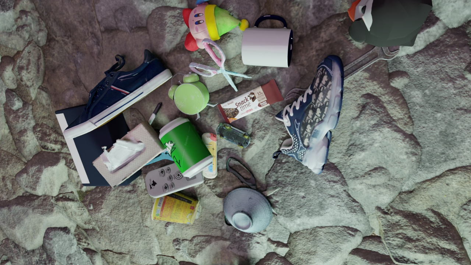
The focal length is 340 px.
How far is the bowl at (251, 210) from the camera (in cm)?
88.2
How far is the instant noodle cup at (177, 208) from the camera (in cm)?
94.0
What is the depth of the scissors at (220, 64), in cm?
76.5
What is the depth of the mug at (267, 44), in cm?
72.5
